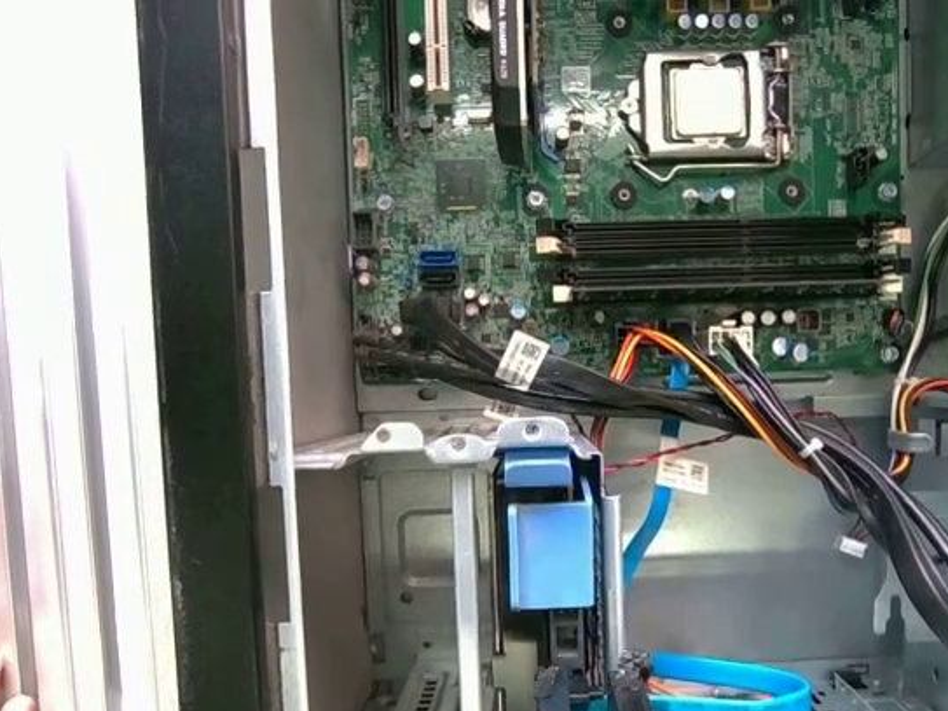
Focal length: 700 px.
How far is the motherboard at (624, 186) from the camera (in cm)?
31.0
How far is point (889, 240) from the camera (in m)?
0.292
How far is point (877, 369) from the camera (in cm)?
31.4
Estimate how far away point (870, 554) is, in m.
0.336
